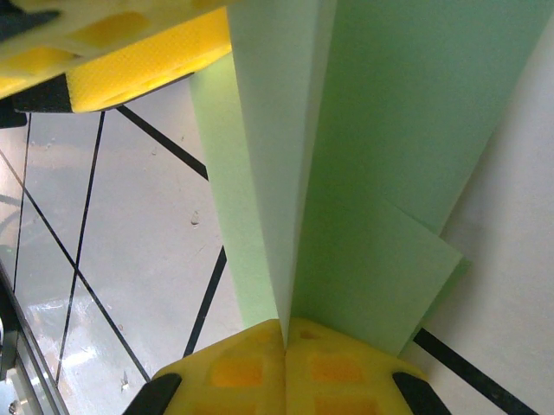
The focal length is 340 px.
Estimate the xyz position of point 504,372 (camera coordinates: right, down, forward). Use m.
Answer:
(0.043, 0.031, 0.065)

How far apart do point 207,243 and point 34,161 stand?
0.183 meters

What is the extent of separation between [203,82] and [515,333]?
0.347 feet

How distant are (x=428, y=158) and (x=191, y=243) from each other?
3.33 inches

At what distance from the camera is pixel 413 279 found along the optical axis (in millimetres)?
74

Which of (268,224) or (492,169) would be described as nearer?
(492,169)

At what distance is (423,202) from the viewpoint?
0.235 feet

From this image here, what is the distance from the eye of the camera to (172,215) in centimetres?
13.0

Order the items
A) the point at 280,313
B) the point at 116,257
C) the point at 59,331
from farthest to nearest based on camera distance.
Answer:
the point at 59,331, the point at 116,257, the point at 280,313

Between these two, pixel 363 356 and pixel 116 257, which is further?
pixel 116 257

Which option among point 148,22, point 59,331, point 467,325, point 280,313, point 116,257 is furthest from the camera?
point 59,331

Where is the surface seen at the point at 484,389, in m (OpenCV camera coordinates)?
(0.041, 0.035, 0.067)

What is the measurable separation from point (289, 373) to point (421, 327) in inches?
1.24

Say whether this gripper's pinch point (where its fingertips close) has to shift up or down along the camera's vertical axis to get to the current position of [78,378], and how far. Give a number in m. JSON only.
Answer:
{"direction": "down", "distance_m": 0.066}

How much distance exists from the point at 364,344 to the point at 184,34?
0.263ft

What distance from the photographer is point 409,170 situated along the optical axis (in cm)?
7.3

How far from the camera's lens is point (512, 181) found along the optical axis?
6.2 centimetres

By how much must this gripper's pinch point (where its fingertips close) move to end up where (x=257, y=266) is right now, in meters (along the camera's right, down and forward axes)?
(-0.008, -0.018, 0.010)

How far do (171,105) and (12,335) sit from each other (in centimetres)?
27.4

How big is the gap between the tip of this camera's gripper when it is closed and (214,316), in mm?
35

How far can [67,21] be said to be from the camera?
3.8 cm

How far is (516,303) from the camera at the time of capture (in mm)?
63

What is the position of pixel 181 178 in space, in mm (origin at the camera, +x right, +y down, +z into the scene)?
(-35, -12, 125)

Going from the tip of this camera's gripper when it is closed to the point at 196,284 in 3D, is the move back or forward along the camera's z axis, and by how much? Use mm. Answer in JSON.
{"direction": "forward", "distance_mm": 31}

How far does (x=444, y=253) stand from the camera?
2.74 inches

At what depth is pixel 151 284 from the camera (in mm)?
143

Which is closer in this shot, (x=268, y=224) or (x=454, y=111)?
(x=454, y=111)
